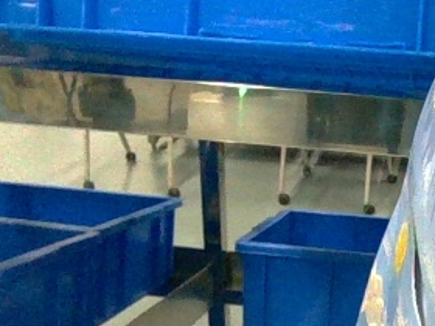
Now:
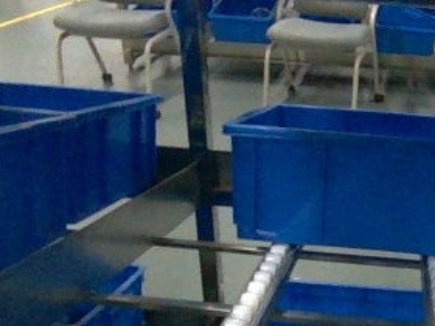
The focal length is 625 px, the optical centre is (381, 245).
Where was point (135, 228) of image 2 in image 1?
out of view
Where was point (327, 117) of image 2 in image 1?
[336, 225]
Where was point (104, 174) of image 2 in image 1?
[123, 280]
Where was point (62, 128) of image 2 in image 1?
[86, 245]
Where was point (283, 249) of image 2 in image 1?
out of view
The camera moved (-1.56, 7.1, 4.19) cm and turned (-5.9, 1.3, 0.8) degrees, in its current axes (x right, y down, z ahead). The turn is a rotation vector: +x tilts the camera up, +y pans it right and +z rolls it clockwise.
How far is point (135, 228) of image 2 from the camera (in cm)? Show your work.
Same point in image 1: out of view, so can't triangulate
Depth by eye ≈ 90.9 cm
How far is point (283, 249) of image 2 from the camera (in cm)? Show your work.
Same point in image 1: out of view, so can't triangulate
Depth by eye ≈ 89.7 cm
